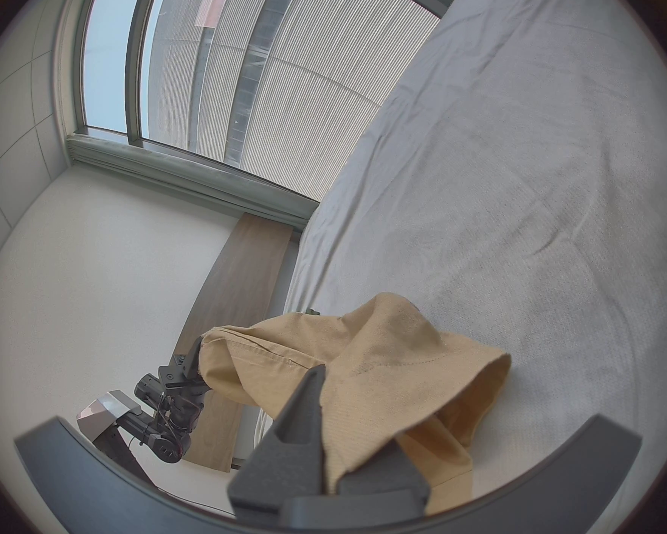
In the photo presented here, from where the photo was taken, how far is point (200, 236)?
115.9 centimetres

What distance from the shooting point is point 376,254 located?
36.4 centimetres

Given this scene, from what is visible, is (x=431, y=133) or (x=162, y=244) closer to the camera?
(x=431, y=133)

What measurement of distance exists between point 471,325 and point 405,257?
0.145m

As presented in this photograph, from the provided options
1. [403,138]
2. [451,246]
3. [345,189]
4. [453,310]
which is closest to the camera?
[453,310]

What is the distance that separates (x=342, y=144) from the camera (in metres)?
1.042

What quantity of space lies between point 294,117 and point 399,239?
3.536ft

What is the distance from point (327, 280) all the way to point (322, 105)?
972mm

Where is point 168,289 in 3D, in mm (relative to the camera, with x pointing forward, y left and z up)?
(892, 932, -129)

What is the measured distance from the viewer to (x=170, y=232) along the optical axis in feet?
3.501

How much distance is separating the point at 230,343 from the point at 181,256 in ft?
3.834

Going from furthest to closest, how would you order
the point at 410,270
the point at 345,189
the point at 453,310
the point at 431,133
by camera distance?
the point at 345,189
the point at 431,133
the point at 410,270
the point at 453,310

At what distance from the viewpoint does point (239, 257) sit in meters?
1.136

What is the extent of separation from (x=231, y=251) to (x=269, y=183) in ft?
1.732

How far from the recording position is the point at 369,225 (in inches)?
17.13

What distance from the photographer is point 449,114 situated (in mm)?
262

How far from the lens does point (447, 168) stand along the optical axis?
244 millimetres

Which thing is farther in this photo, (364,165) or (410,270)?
(364,165)

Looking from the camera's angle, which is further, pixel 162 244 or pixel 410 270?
pixel 162 244

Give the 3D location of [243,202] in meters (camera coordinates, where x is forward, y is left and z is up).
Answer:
(1.233, 0.620, 0.445)

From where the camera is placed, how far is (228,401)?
717mm

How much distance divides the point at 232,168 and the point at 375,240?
1307mm

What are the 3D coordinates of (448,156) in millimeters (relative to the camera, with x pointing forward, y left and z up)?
(247, -176, 166)
